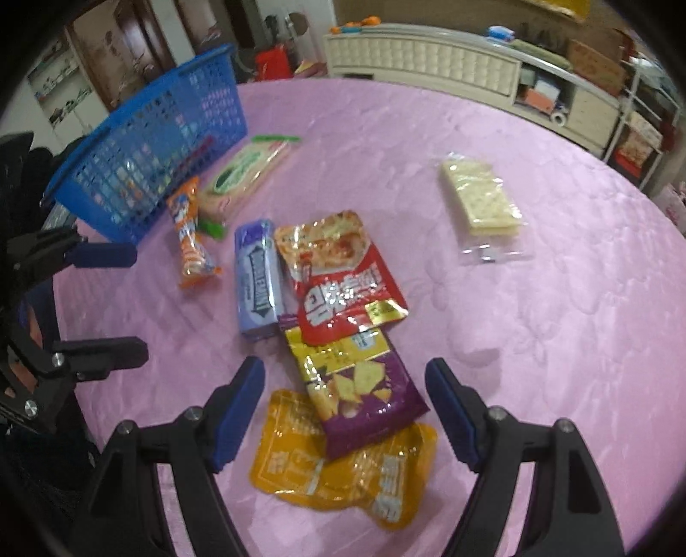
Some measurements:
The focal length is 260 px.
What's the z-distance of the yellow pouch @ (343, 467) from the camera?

about 3.9 in

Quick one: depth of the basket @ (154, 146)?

about 6.5 in

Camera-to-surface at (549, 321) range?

about 4.8 in

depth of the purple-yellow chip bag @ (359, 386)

about 4.4 in

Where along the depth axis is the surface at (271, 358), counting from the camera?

about 5.4 in

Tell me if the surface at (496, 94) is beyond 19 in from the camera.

yes

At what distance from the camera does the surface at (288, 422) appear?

about 4.6 in

